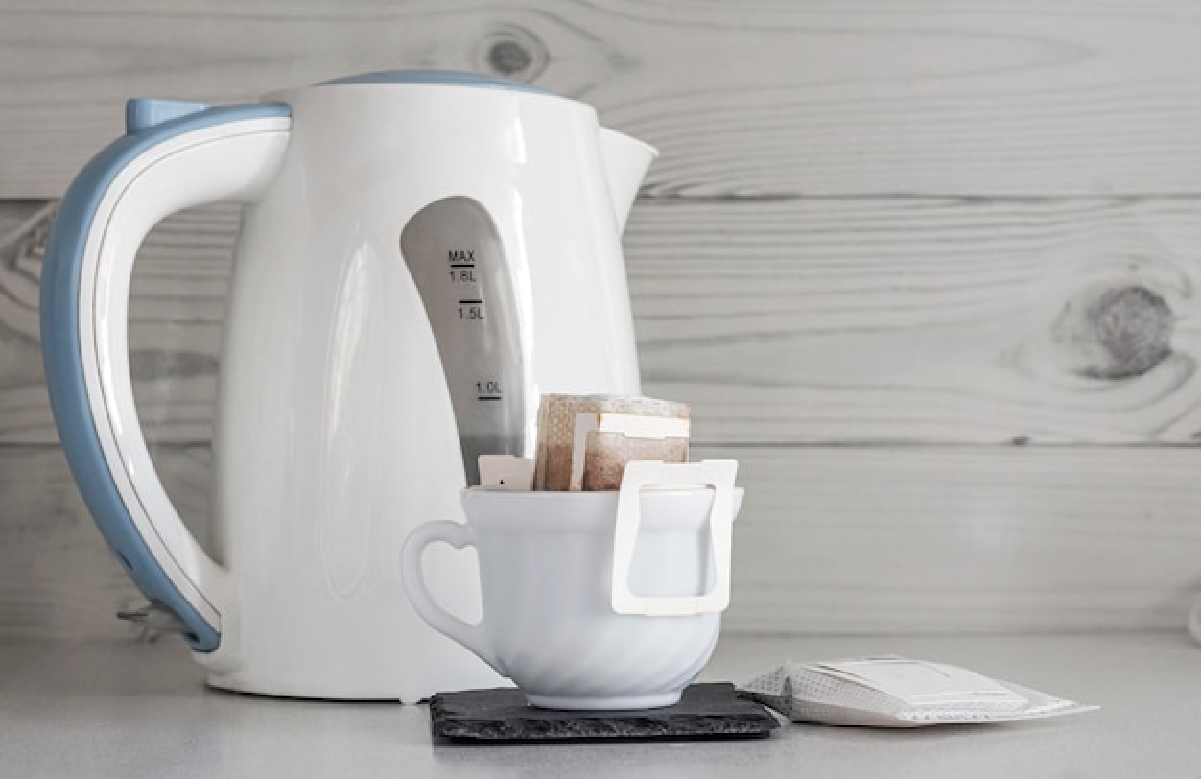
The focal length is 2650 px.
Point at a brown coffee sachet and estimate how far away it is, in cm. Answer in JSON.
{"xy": [605, 438], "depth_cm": 85.3}
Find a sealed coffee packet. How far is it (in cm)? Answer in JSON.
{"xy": [896, 693], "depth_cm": 84.8}
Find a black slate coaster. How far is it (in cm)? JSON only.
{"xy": [599, 726], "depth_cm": 83.2}
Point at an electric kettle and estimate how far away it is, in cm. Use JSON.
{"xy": [342, 354], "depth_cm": 92.4}
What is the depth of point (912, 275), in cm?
115.1
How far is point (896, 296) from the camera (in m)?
1.150
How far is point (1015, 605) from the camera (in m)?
1.150
